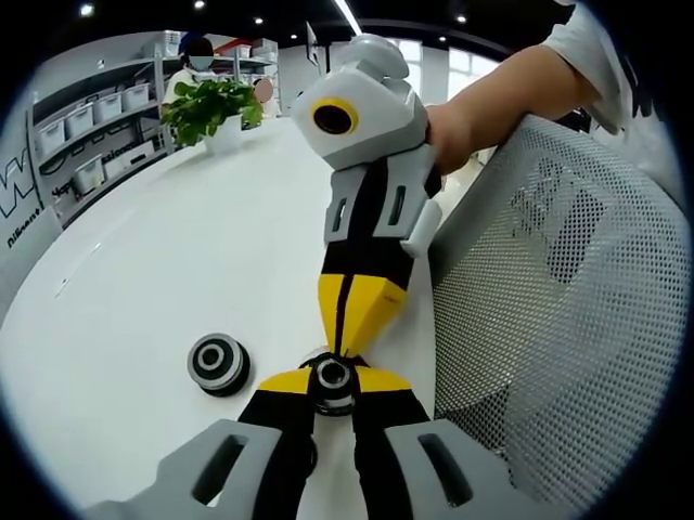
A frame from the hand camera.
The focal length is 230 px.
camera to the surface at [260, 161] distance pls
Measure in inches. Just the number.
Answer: 19.7
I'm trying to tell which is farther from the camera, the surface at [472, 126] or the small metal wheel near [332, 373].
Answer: surface at [472, 126]
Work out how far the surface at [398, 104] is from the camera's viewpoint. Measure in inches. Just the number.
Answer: 3.8
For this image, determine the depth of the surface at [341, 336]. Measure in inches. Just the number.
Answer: 4.8
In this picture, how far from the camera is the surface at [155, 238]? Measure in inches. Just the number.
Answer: 10.4
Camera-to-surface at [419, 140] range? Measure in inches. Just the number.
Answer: 4.6
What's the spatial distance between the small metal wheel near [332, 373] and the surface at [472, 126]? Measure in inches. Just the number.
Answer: 9.0
